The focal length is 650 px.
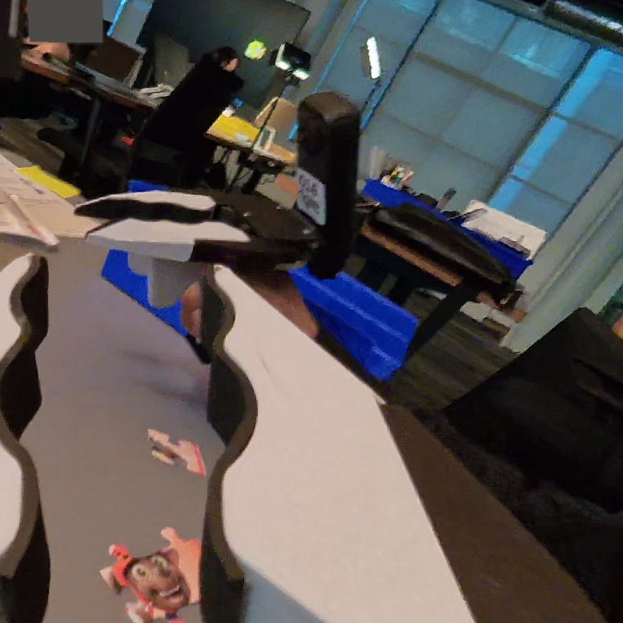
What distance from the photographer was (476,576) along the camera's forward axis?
7.6cm

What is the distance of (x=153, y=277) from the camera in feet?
1.32

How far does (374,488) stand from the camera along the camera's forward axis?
85 mm

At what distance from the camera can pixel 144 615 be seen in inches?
11.11

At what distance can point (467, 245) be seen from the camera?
1.84m

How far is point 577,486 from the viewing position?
2101 millimetres

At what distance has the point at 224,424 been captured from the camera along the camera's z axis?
0.362ft

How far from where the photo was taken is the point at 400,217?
6.047ft

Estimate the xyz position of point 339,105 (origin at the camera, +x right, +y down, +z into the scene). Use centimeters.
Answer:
(1.1, -12.6, 42.2)

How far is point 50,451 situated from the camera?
0.34m

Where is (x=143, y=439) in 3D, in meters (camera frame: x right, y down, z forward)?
(-0.113, 0.086, 0.413)
